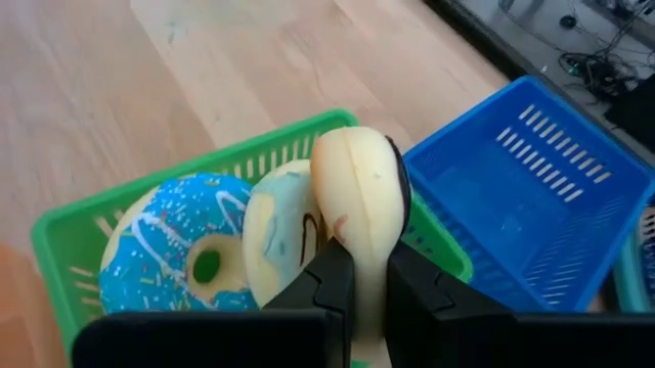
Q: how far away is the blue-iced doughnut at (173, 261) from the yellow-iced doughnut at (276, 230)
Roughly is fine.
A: 0.04 m.
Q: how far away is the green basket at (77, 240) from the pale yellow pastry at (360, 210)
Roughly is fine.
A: 0.12 m.
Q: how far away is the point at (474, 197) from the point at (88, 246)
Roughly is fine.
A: 0.24 m.
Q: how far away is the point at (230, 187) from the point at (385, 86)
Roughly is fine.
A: 0.20 m.
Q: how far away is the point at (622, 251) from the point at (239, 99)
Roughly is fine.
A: 0.29 m.
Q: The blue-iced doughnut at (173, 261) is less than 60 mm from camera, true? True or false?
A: False.
